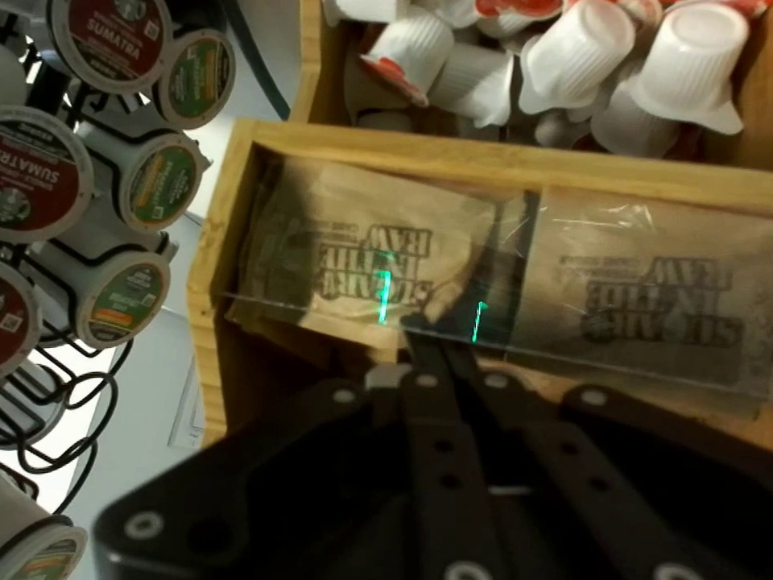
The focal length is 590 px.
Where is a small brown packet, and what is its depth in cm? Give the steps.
Location: (659, 279)
Endpoints: (645, 376), (673, 204)
Apparent size = √((673 − 645)² + (376 − 204)²) = 174 px
True size ≈ 4.3 cm
Distance = focal length × true size ÷ apparent size = 590 × 4.3 ÷ 174 = 14.6 cm
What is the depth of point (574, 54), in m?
0.215
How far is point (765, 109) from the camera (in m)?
0.195
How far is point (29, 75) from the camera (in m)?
0.286
